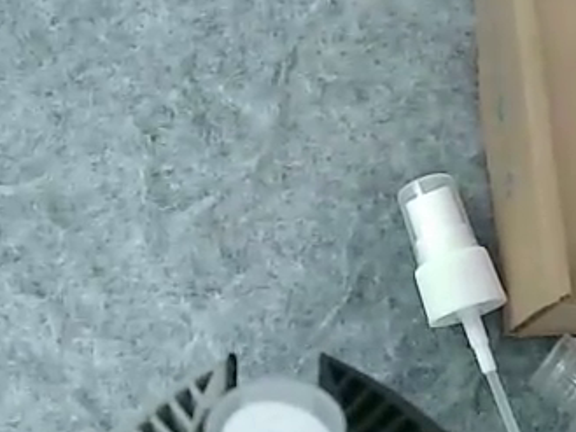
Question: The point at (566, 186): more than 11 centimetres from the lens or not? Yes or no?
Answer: Yes.

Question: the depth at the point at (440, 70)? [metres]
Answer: 0.268 metres.

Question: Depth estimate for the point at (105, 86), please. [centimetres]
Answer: 27.3 centimetres.

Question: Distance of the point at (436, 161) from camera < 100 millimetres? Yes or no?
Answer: No.

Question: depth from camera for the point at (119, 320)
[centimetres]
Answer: 24.0 centimetres.

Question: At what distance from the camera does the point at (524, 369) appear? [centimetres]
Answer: 22.7 centimetres.

